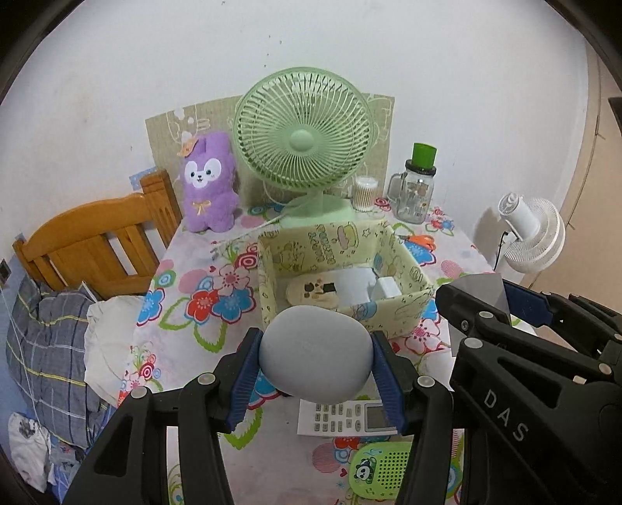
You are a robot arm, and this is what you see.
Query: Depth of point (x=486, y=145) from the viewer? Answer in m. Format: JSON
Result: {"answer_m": 0.539}
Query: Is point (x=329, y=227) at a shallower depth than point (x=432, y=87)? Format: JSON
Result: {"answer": true}
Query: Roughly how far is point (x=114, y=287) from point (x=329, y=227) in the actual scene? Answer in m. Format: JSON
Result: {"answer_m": 0.839}
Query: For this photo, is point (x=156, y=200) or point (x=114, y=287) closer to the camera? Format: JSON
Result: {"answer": "point (x=156, y=200)"}
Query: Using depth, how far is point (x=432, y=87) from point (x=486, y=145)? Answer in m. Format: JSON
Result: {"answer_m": 0.283}
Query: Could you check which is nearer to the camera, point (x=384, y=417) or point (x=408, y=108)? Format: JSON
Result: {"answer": "point (x=384, y=417)"}
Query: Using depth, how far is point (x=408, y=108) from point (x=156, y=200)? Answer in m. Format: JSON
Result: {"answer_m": 0.683}
